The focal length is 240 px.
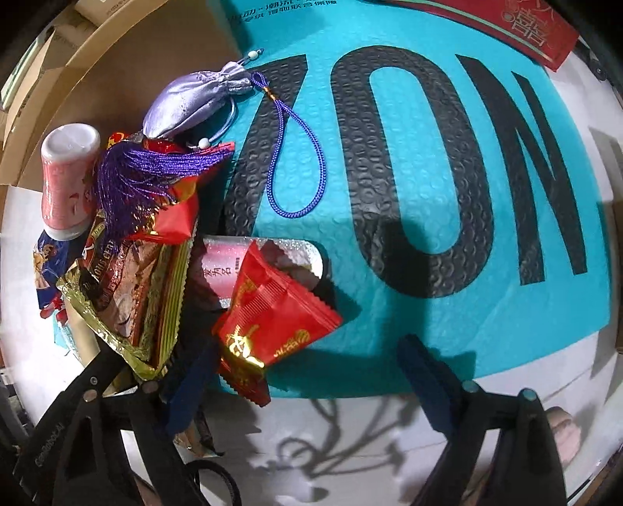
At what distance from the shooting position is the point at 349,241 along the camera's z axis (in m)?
0.117

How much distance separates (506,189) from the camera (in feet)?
0.329

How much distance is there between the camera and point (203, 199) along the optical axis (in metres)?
0.131

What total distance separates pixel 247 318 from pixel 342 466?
0.129 metres

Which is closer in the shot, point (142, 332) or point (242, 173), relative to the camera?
point (142, 332)

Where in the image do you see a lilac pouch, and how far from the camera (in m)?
(194, 101), 0.099 m

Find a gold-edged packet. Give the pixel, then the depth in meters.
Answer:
(132,288), 0.097 meters

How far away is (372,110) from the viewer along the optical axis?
0.113m

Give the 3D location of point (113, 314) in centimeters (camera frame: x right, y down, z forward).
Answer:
(-10.2, 2.4, 9.3)

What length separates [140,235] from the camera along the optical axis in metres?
0.093

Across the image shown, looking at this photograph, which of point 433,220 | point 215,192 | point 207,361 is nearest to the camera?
point 207,361

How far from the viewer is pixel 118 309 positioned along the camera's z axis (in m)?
0.094

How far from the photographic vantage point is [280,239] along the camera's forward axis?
0.114 metres

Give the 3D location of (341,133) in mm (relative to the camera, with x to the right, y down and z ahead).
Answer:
(18, -75, 116)

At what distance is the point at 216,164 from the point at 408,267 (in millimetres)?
114

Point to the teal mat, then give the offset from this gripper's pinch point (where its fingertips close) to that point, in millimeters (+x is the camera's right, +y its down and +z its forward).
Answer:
[389,311], offset (39, -15, -15)

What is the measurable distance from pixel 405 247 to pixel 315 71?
0.127 meters

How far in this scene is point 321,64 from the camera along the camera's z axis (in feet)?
0.383

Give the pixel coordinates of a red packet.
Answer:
(272, 323)

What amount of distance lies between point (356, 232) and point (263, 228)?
4.8 centimetres

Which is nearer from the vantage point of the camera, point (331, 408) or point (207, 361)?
point (207, 361)
